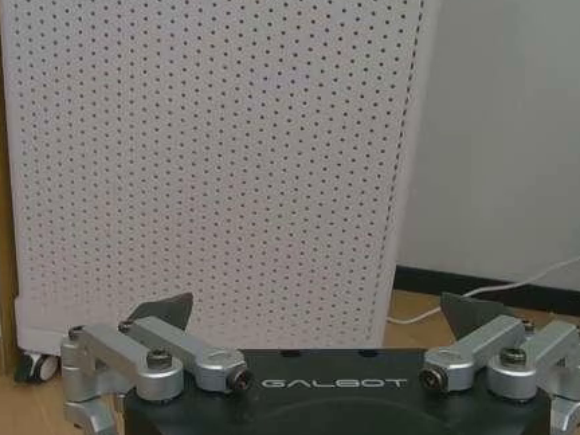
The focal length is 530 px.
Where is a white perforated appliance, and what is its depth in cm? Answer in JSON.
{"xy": [222, 14], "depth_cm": 62.9}
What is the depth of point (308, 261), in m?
0.709
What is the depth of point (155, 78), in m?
0.665
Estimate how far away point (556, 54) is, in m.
1.035
